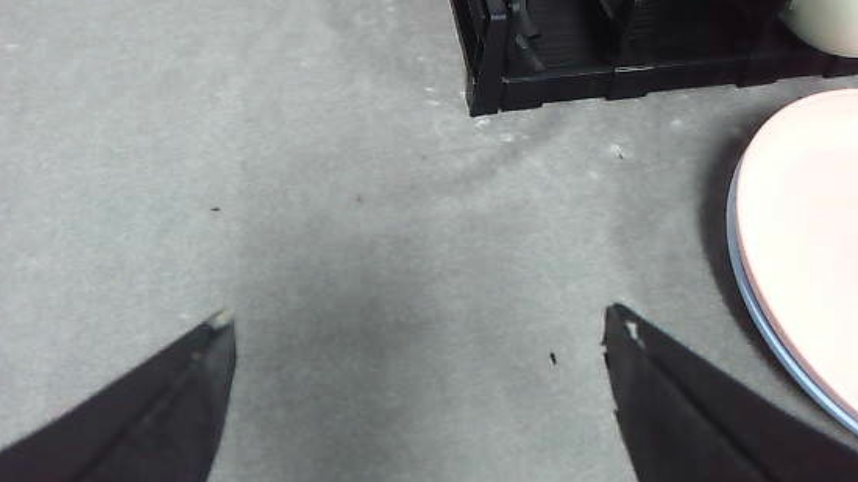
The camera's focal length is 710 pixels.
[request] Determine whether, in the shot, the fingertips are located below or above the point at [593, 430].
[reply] Above.
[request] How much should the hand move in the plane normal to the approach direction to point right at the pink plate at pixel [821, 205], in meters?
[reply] 0.207 m right; 0.081 m down.
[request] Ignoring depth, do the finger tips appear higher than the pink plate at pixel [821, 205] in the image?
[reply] No.
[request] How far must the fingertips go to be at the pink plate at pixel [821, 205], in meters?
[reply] ~0.323 m.
